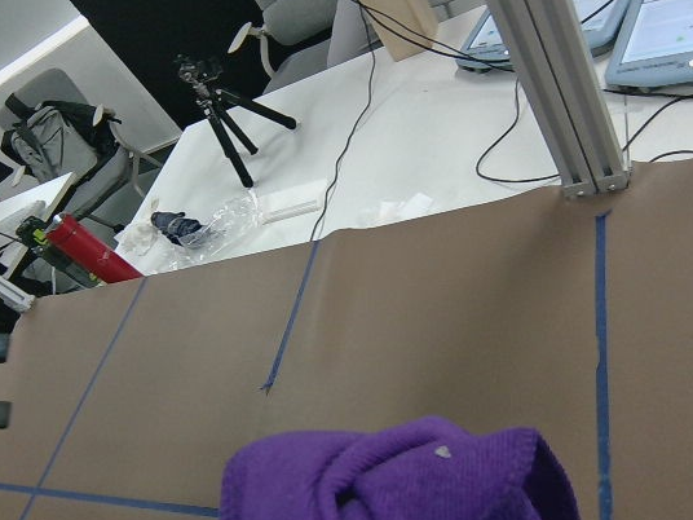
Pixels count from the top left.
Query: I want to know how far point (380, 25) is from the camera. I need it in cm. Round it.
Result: 127 centimetres
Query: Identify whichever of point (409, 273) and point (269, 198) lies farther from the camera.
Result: point (269, 198)
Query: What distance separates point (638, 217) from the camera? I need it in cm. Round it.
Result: 61 centimetres
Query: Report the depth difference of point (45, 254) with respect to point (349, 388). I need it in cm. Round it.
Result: 60 centimetres
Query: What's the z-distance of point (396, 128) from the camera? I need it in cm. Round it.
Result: 116 centimetres
